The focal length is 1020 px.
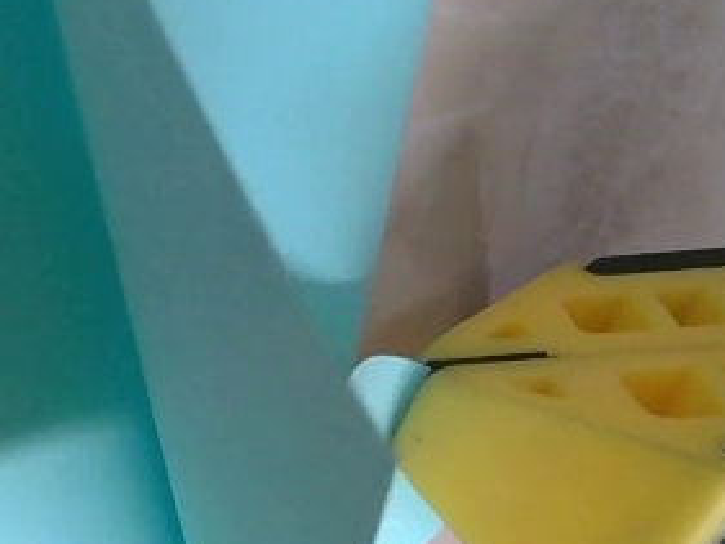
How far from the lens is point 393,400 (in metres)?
0.134

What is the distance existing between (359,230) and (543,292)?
3.0cm

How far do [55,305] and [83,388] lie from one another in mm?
10

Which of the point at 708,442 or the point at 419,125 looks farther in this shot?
the point at 419,125

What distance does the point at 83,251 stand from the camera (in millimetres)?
98

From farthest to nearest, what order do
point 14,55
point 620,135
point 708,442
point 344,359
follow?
point 620,135 → point 344,359 → point 708,442 → point 14,55

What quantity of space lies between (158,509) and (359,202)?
1.87 inches

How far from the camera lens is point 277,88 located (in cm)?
11.7

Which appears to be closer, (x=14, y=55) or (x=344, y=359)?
(x=14, y=55)

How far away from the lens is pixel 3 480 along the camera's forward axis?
9.6 centimetres

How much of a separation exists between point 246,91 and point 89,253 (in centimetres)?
2.6

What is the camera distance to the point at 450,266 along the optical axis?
0.526ft

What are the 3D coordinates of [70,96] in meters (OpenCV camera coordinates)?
(-0.027, -0.016, 0.093)

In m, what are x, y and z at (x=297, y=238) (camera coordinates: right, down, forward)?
(-0.008, -0.004, 0.127)

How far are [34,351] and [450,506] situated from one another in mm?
60

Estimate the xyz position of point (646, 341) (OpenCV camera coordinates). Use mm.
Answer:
(36, 9, 139)

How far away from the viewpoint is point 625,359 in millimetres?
134

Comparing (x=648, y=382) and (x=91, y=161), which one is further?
(x=648, y=382)

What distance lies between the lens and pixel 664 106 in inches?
8.43

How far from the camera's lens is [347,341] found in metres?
0.142

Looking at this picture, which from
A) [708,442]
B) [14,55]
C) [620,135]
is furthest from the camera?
[620,135]

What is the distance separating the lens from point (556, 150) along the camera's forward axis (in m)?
0.179

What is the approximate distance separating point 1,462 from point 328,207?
54mm
